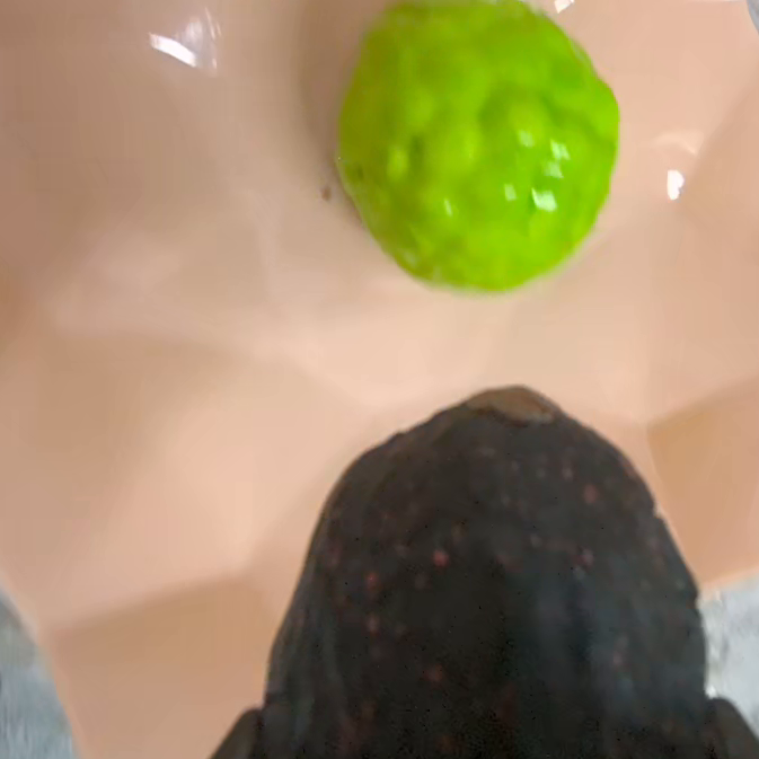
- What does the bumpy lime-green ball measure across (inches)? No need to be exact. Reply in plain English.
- Best guess: 3 inches.
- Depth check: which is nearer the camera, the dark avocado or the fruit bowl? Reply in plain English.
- I'd say the dark avocado.
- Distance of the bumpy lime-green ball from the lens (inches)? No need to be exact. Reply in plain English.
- Around 6 inches.
